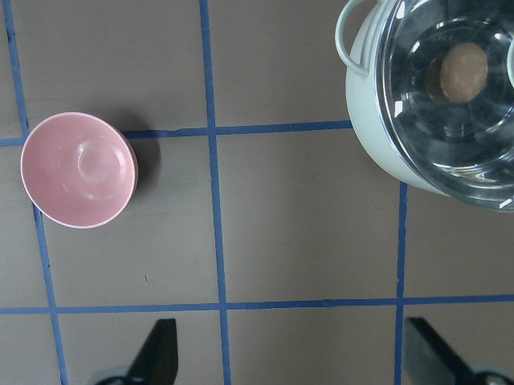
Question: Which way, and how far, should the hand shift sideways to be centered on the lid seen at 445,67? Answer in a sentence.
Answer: Taken left-right from the claw, the lid seen at 445,67 is located 18.9 centimetres right.

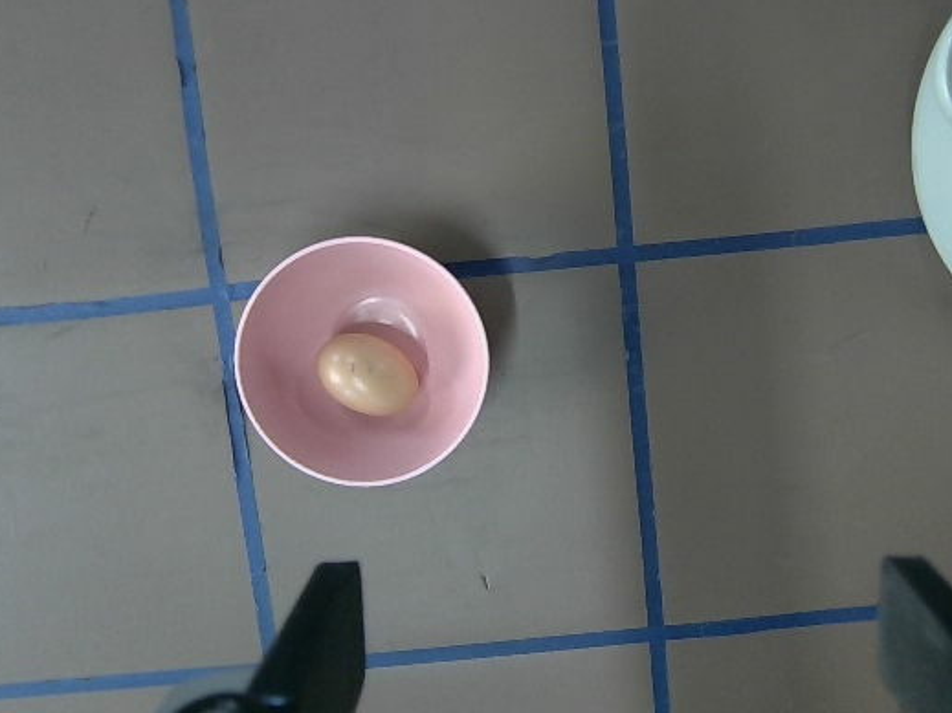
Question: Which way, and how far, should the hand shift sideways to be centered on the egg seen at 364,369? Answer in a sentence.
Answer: Taken left-right from the claw, the egg seen at 364,369 is located 11.6 centimetres left.

